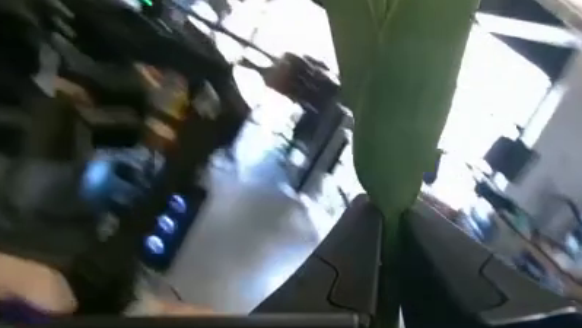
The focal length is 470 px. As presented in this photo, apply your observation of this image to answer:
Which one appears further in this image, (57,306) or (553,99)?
(553,99)

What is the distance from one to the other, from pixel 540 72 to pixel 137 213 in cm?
450.7

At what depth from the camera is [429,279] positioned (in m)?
0.07

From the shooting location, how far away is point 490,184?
4.07 meters

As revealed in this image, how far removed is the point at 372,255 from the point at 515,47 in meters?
4.86

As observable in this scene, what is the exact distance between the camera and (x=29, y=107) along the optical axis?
0.31 meters

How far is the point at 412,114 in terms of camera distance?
99 millimetres

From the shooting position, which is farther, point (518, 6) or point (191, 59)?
point (518, 6)

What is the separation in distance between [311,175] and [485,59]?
2.05 meters

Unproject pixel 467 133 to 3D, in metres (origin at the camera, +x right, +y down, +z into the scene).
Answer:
(1.722, -0.298, 4.434)

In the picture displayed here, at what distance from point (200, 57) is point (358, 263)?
1.631 feet

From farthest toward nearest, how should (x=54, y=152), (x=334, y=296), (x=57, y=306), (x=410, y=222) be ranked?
1. (x=57, y=306)
2. (x=54, y=152)
3. (x=410, y=222)
4. (x=334, y=296)

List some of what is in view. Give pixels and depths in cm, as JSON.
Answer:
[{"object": "long green leaves", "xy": [419, 41], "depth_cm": 9.6}]

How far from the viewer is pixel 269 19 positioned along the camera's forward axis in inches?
171.41

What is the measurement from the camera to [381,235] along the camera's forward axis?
0.08 metres

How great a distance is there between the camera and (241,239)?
318.1cm

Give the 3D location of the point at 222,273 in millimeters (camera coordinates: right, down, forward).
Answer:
(-370, 604, 2731)

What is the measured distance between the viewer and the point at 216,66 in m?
0.56
